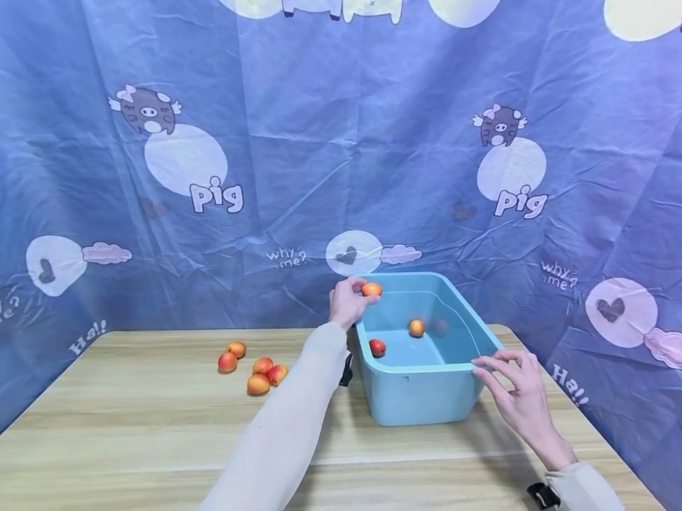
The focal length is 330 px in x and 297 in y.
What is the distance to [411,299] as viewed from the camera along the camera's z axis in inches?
29.82

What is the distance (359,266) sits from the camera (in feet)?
2.448

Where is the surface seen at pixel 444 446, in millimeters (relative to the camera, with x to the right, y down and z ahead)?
(168, 347, 535)

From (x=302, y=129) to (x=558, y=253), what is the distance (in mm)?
580

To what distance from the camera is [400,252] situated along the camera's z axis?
729 millimetres

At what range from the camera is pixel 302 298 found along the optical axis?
0.782 metres

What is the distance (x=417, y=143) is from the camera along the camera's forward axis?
61.0 centimetres

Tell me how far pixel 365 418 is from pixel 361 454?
0.074 m

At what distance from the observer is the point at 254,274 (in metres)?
0.734

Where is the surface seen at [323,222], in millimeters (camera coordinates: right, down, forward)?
(-36, -75, 680)

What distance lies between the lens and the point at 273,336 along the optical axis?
78.5 centimetres

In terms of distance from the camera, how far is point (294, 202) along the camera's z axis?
0.645 m

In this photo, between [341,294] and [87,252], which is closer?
[341,294]

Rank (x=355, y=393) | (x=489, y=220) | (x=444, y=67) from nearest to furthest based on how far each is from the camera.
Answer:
(x=444, y=67), (x=355, y=393), (x=489, y=220)

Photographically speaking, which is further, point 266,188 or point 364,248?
point 364,248

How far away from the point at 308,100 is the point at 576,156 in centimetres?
50.6

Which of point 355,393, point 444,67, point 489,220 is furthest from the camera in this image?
point 489,220

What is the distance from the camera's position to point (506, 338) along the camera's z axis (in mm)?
803

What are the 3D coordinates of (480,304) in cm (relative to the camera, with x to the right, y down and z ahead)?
(35.1, 13.7, 82.6)

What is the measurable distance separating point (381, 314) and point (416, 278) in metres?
0.127

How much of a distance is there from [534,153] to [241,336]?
0.749 meters

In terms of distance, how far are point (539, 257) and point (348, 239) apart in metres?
0.419

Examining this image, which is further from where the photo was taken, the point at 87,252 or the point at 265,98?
the point at 87,252
